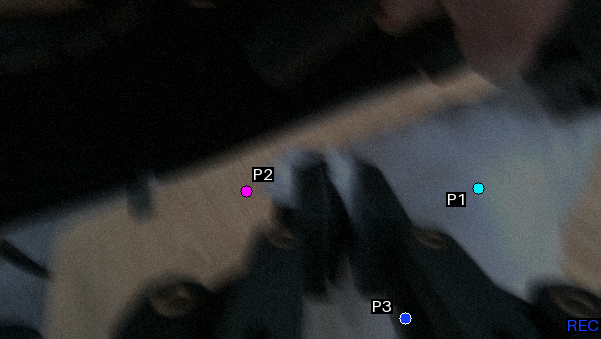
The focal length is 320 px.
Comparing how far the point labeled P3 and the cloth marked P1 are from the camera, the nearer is the point labeled P3.
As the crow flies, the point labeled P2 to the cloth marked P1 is 249 millimeters.
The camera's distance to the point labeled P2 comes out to 329 millimeters.
